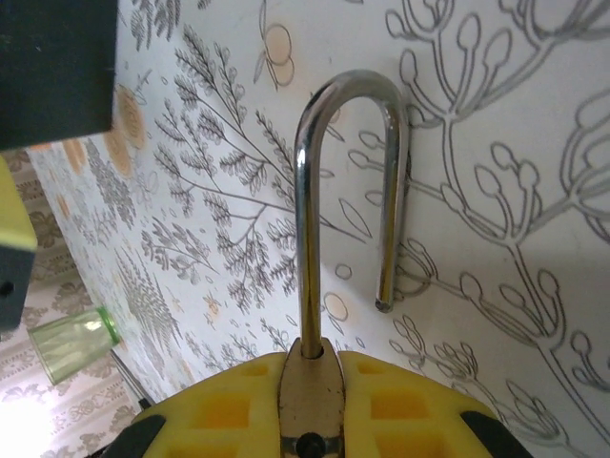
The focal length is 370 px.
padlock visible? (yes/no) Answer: Yes.
